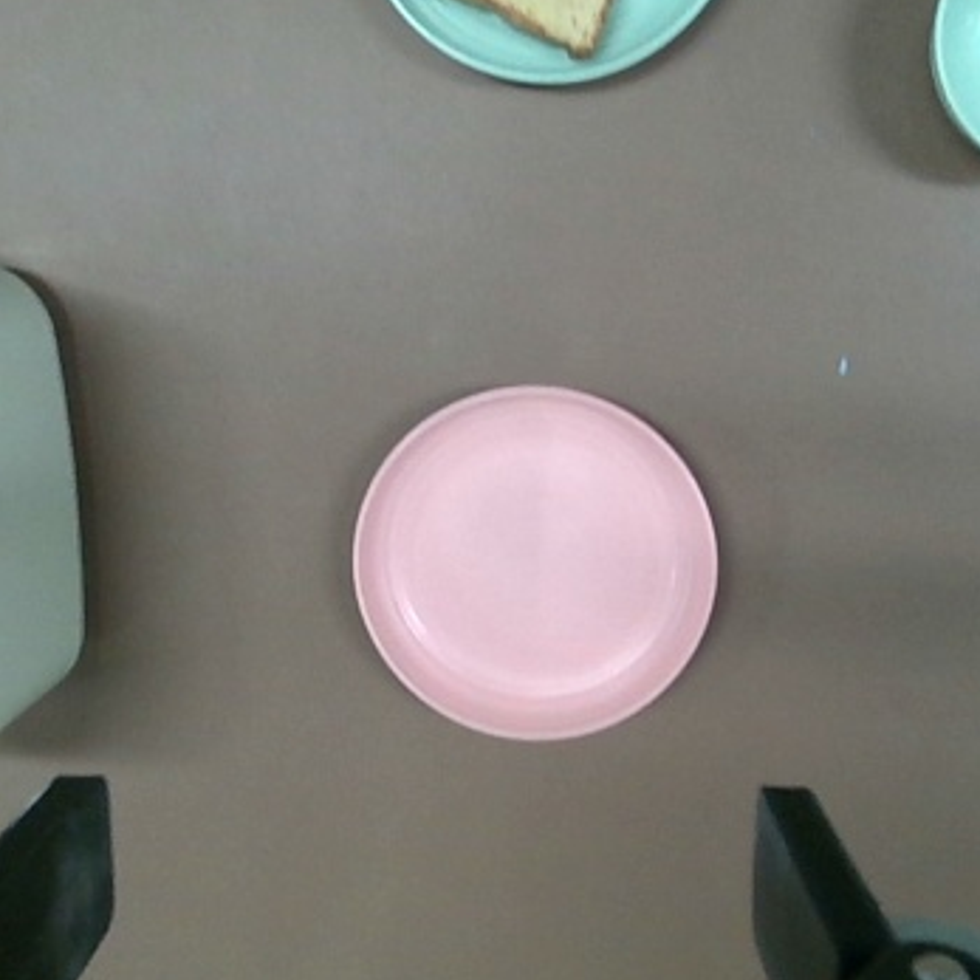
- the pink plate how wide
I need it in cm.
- About 19.6 centimeters.
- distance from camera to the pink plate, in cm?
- About 60.8 centimeters.
